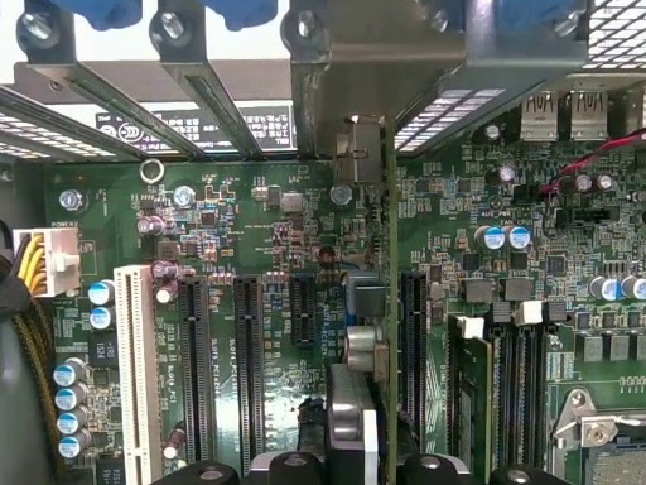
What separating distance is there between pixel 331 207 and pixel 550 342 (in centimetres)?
10.1

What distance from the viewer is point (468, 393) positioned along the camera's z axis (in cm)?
17.7

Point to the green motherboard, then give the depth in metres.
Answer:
(263, 224), 0.187 metres

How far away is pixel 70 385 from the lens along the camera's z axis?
0.180 metres

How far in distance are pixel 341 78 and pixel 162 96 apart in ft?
0.122

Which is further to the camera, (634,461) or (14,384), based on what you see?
(634,461)

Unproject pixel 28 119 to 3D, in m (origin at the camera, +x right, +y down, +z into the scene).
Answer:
(-0.067, -0.028, 0.114)

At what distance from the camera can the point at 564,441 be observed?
7.47 inches

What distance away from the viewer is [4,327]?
0.545 feet

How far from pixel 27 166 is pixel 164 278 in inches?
2.52

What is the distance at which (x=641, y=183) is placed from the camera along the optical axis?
0.192m

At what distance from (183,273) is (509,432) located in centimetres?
14.1

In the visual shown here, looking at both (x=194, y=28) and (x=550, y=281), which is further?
(x=550, y=281)

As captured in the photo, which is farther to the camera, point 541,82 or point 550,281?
point 550,281

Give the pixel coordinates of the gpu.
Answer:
(384,339)

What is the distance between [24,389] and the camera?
176mm

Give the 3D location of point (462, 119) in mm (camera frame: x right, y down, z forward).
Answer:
(34, -30, 123)

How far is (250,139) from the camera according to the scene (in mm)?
153

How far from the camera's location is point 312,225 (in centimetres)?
18.8
